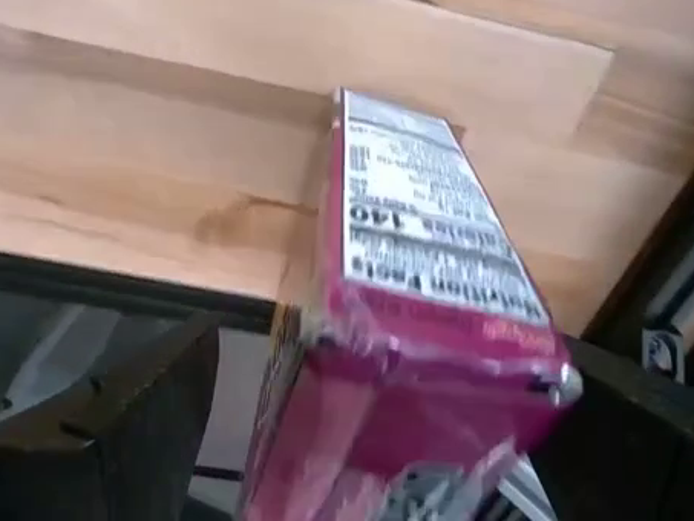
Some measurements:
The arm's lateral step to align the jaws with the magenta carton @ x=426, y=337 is 0.2 inches to the right.
